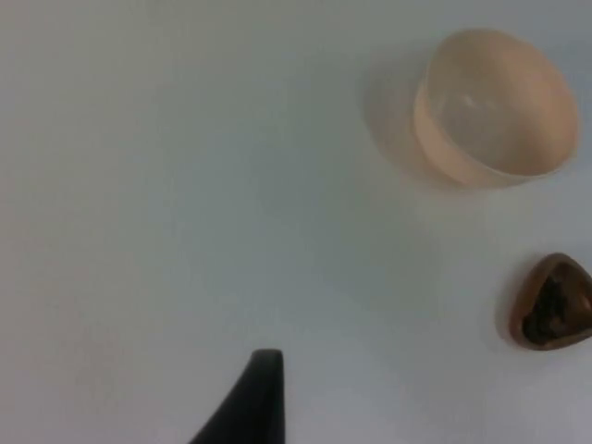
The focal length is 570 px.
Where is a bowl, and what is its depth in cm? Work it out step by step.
Location: (496, 120)
Opposite edges: (496, 30), (496, 186)
Span in pixels = 186 - 30 = 156 px
Physical span ≈ 13.9 cm
Depth = focal length × physical span / span in pixels = 570 × 13.9 / 156 = 50.8 cm
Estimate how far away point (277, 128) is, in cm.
48.5
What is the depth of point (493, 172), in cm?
44.2
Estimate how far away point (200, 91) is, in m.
0.478
